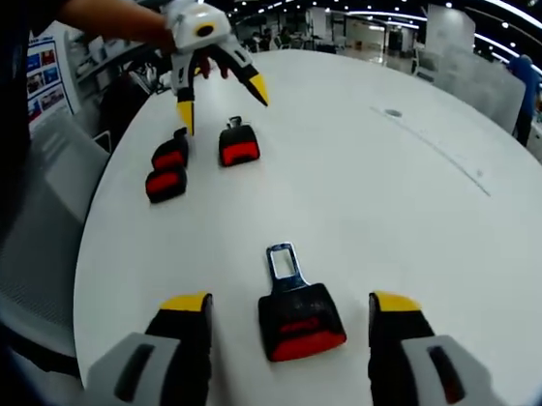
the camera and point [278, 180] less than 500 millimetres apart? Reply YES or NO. YES
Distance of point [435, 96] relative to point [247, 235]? 767 millimetres
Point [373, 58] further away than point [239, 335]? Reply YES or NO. YES
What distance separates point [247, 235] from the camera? I'd say 182 millimetres.
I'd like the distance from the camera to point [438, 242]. Looks like 146 millimetres.
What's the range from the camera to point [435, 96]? About 464 millimetres.
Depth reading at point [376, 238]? Maybe 162 millimetres.
